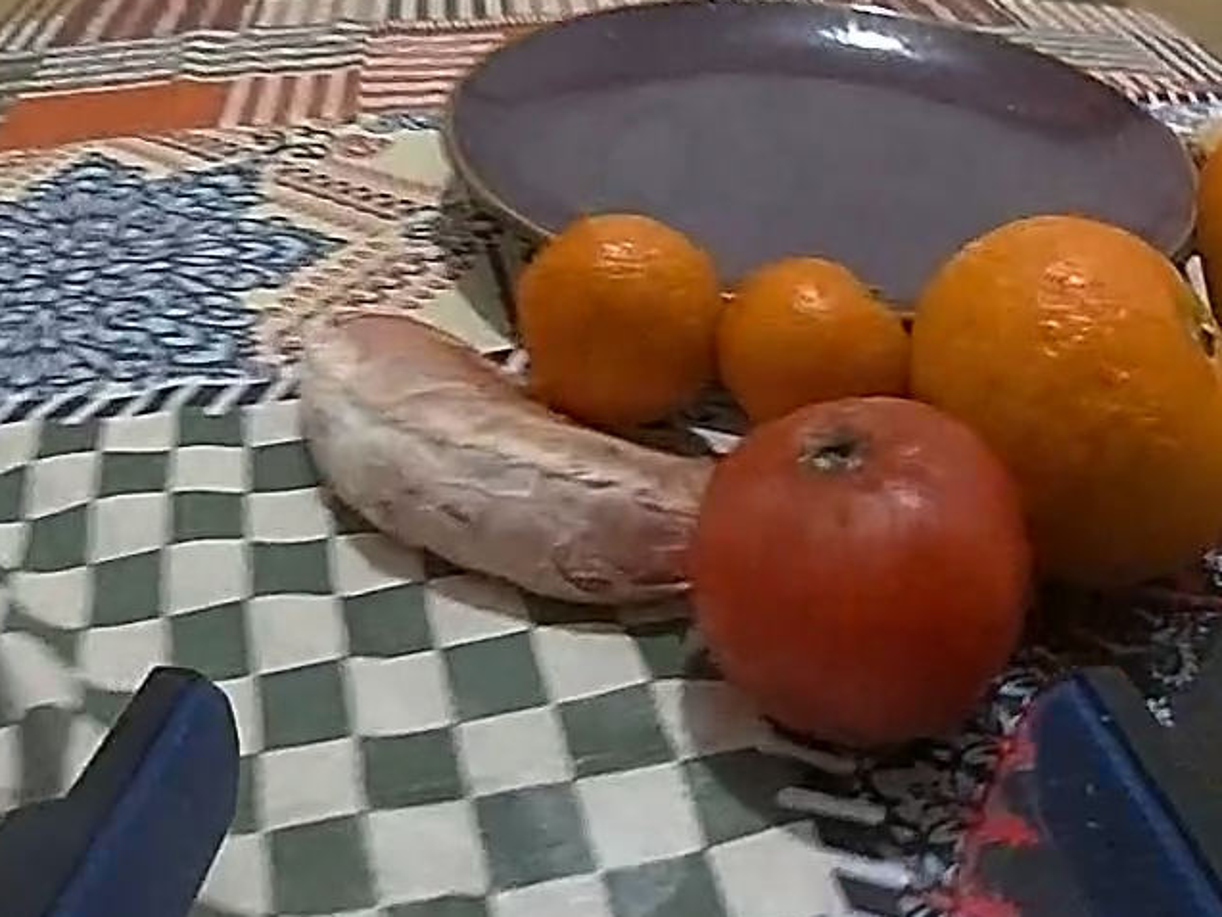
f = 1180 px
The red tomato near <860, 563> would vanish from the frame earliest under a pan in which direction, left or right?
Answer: Left
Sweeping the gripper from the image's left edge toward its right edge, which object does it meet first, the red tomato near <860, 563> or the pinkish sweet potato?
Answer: The pinkish sweet potato
